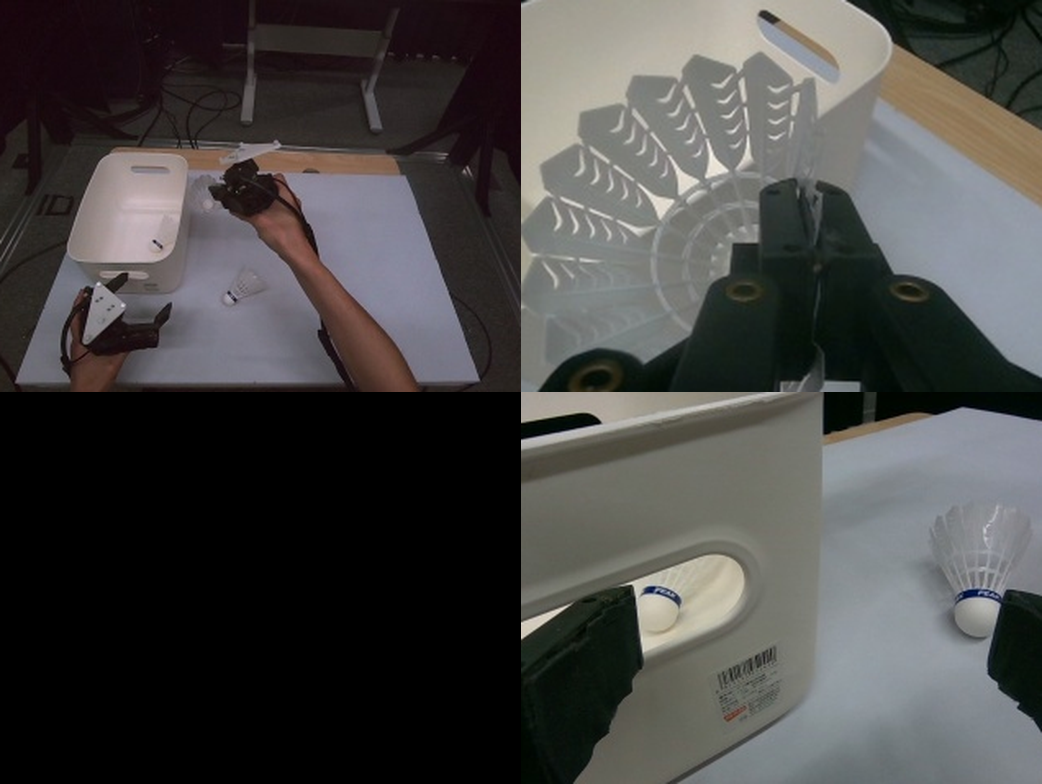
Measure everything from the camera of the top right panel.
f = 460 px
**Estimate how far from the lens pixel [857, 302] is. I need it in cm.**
about 8.0 cm

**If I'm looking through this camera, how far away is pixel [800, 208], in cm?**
about 10.4 cm

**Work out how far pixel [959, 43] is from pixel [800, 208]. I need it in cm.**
about 161.1 cm

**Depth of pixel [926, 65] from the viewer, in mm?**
about 491 mm

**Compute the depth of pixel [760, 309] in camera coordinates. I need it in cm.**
about 6.9 cm

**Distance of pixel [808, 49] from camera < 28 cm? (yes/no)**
no

